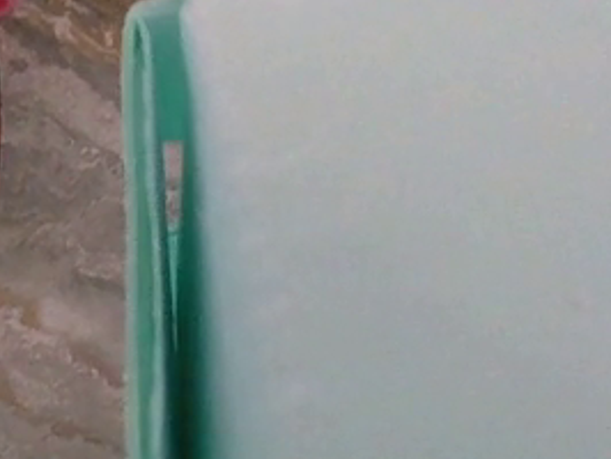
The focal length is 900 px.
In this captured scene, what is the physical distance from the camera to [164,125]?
0.062 metres

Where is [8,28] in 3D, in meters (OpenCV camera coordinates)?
(-0.077, -0.052, 0.226)

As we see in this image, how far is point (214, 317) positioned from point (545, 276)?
20 millimetres

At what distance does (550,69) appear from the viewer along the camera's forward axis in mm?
62

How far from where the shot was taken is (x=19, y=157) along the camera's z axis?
0.218 metres

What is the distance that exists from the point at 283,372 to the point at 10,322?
168 mm

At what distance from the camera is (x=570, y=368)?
0.056 meters

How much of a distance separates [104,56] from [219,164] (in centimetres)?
18.7

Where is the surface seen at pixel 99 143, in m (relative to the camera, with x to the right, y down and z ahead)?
(-0.053, -0.022, 0.228)

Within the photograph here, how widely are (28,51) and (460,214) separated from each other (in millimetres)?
192

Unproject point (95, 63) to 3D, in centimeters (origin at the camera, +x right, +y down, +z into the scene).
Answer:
(-5.5, -4.4, 23.3)

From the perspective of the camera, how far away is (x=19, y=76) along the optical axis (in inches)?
8.80

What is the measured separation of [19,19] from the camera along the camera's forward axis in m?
0.228

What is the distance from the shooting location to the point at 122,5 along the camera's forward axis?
24.0 centimetres

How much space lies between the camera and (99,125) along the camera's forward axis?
9.01 inches

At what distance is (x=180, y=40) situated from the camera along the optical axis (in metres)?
0.062
